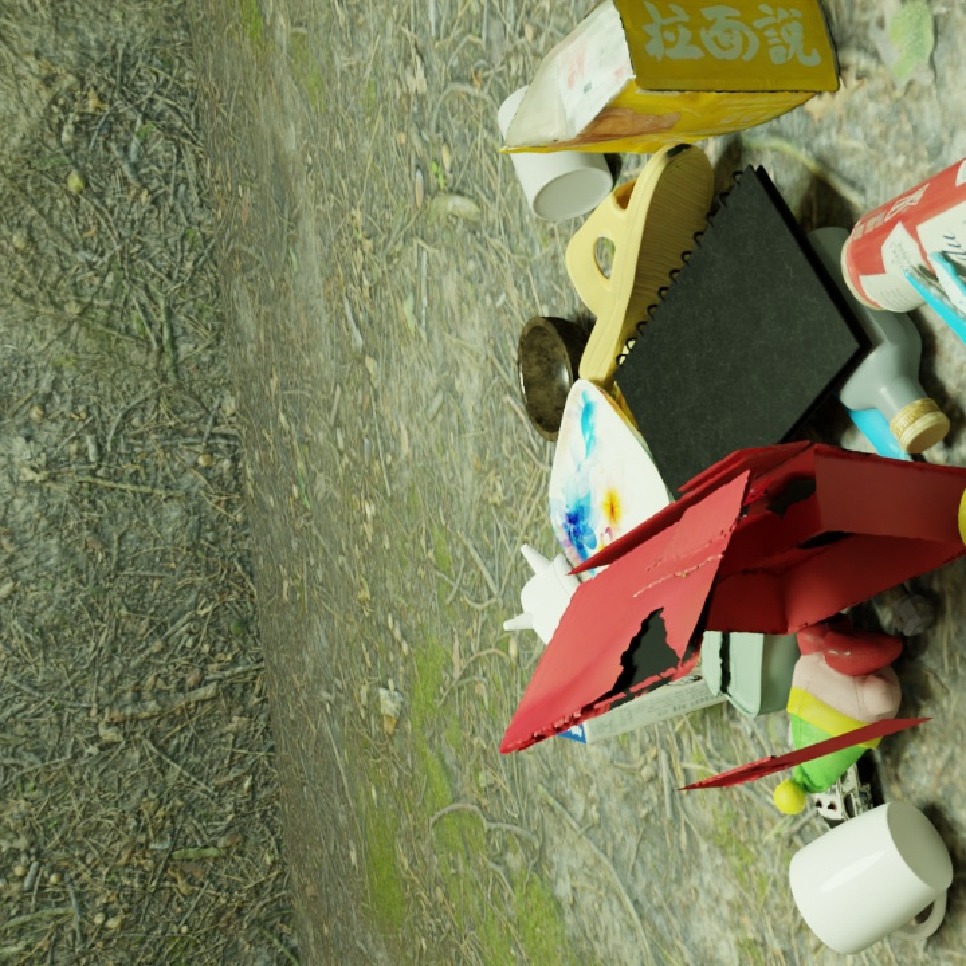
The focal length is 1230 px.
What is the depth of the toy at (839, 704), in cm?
88.8
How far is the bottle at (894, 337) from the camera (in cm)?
81.8
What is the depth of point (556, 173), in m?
1.09
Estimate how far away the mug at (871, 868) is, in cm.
87.3
